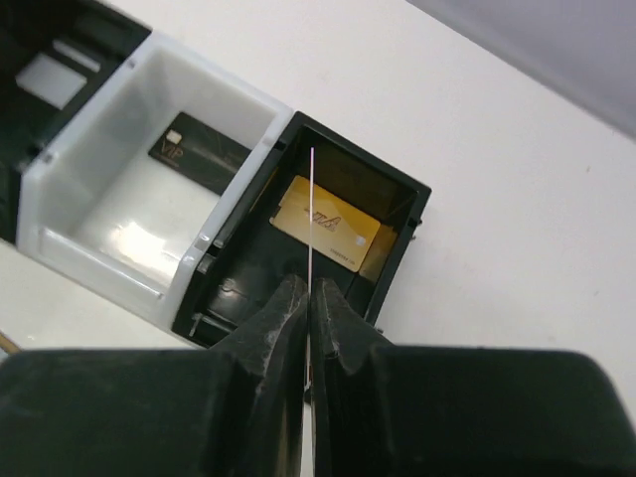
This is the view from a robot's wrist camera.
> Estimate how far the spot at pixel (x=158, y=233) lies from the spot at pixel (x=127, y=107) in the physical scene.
9.8 centimeters.
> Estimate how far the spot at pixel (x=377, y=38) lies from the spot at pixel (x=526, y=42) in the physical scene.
18.9 centimeters.
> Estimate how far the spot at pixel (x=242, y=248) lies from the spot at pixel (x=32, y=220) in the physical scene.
14.6 centimeters.
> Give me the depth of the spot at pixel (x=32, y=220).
25.1 centimeters.
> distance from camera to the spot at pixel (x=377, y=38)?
43.4 centimeters.
